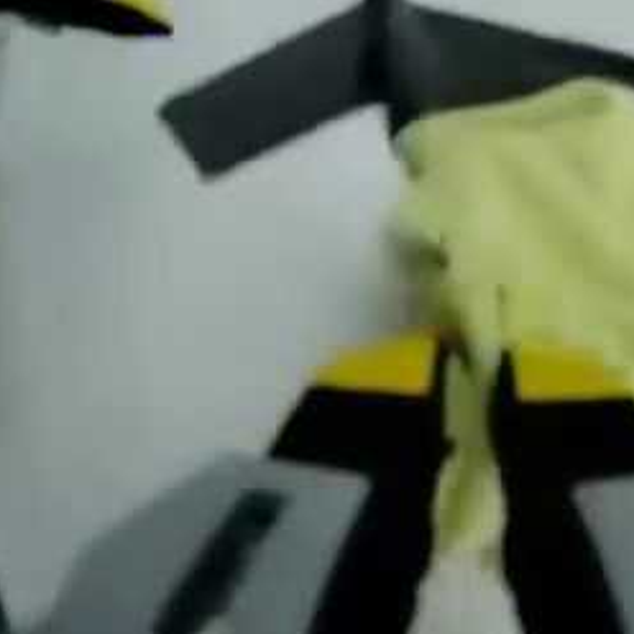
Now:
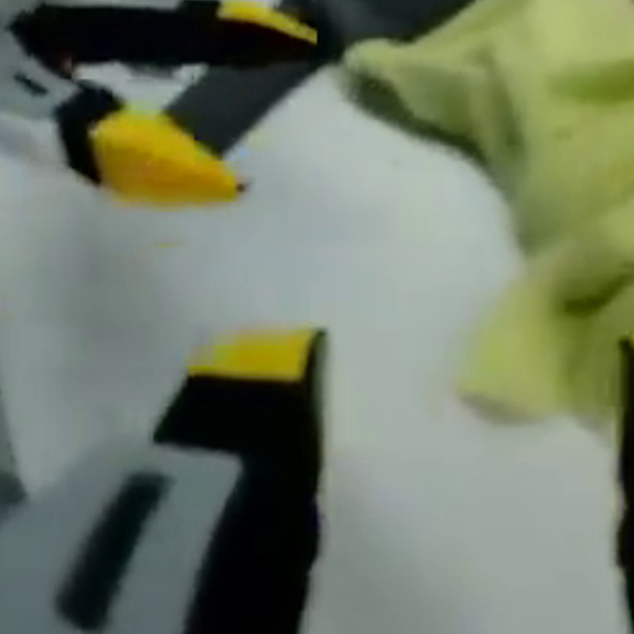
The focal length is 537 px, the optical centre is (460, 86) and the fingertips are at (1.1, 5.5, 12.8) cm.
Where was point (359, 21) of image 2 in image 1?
[419, 67]
